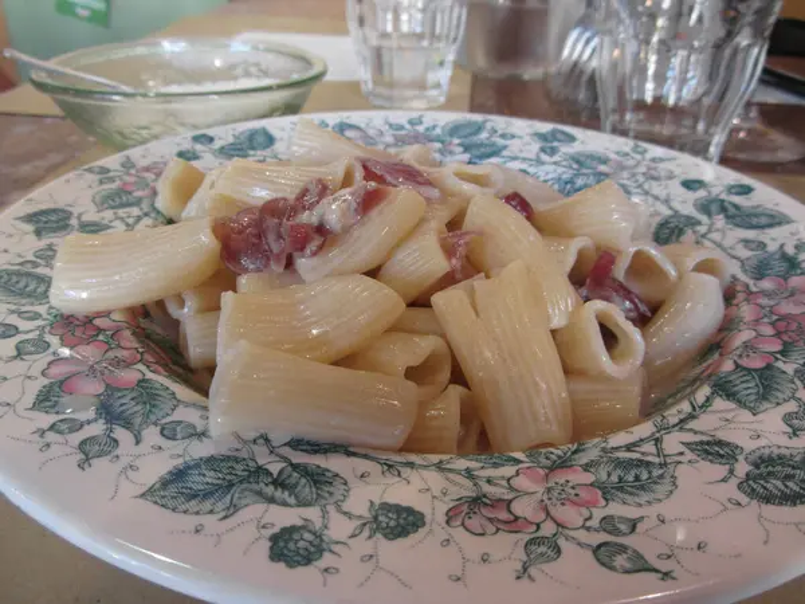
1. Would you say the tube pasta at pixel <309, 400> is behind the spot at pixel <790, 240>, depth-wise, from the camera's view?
No
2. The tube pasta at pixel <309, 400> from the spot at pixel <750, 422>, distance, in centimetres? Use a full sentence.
distance from the tube pasta at pixel <309, 400> to the spot at pixel <750, 422> is roughly 10.5 centimetres
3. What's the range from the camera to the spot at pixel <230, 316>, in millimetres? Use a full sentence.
The spot at pixel <230, 316> is at a depth of 278 millimetres.
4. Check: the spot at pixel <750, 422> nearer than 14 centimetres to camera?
No
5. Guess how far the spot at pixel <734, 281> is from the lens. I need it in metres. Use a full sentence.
From the viewpoint of this photo, the spot at pixel <734, 281> is 0.338 metres away.
